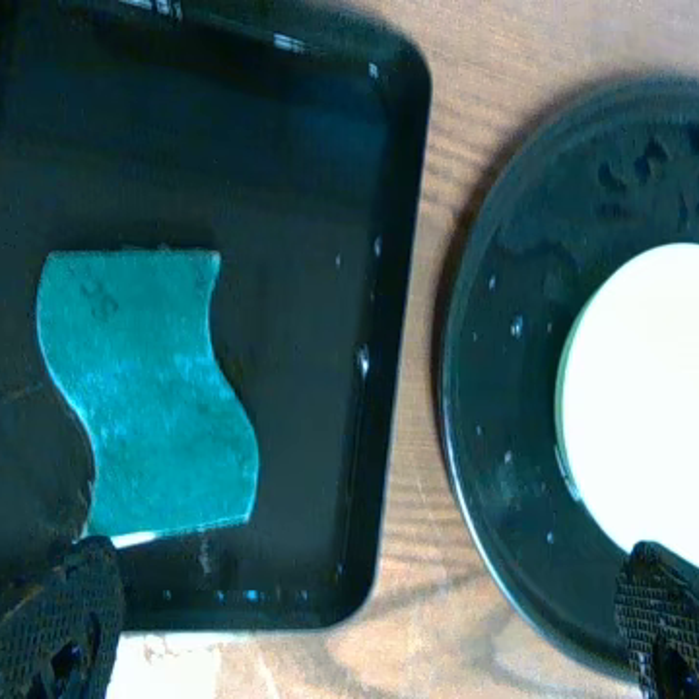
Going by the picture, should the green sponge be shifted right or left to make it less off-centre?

right

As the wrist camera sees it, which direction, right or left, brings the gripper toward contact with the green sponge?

left

